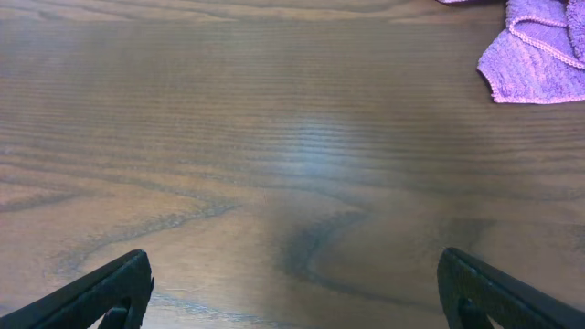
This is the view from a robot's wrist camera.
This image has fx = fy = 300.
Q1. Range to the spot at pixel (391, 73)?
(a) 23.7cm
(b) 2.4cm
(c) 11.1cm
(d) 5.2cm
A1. a

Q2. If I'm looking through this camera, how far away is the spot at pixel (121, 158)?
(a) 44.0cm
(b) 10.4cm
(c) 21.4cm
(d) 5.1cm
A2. c

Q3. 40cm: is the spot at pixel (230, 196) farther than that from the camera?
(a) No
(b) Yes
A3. a

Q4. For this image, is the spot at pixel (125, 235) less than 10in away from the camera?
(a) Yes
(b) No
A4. a

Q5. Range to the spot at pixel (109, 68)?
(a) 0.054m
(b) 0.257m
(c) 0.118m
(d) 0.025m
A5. b

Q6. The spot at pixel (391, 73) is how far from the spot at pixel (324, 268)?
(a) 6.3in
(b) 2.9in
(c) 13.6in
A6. a

